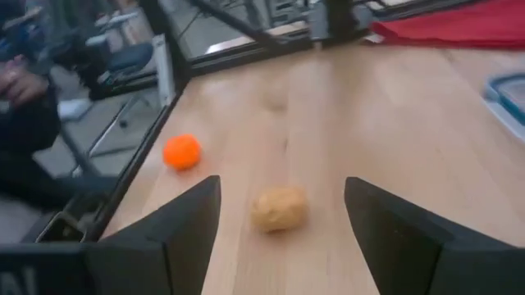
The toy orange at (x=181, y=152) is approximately 2.1 inches in width.
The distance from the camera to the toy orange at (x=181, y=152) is 14.2 inches.
